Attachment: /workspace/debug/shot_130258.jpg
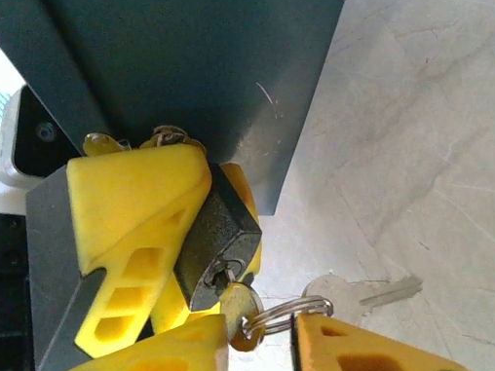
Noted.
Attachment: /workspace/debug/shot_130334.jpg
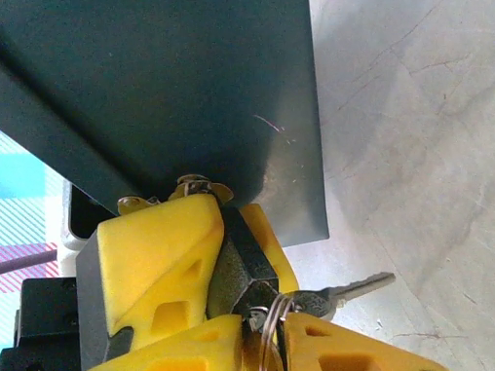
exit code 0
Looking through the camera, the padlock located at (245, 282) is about 9.0 cm away.
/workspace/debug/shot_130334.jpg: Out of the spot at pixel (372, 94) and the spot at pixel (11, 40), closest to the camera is the spot at pixel (11, 40).
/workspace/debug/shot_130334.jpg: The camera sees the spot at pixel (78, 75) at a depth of 7.9 cm.
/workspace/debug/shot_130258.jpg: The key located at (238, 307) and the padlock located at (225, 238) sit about 1.8 cm from each other.
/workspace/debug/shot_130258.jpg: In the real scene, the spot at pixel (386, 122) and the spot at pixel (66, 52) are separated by 12.5 cm, point to point.
